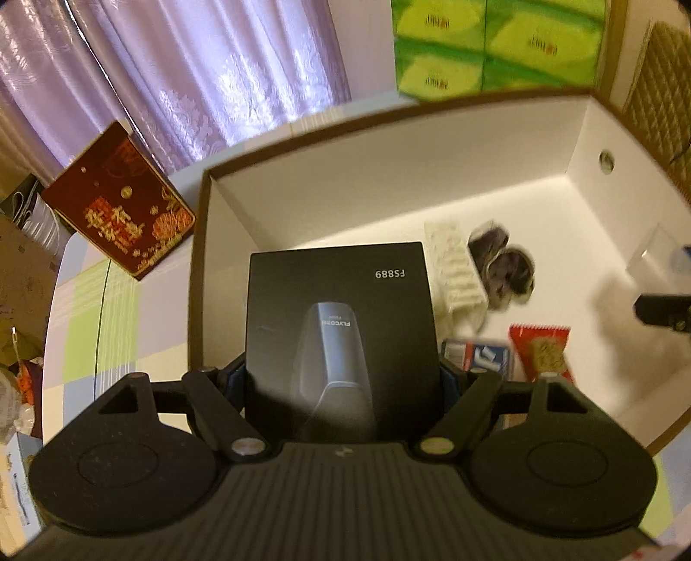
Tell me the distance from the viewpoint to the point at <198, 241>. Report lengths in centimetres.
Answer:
17.6
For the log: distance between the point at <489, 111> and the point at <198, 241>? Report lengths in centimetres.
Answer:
22.7
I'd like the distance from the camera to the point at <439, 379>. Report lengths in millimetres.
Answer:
114
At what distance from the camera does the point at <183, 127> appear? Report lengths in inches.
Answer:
40.6
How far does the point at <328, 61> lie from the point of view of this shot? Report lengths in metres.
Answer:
1.015
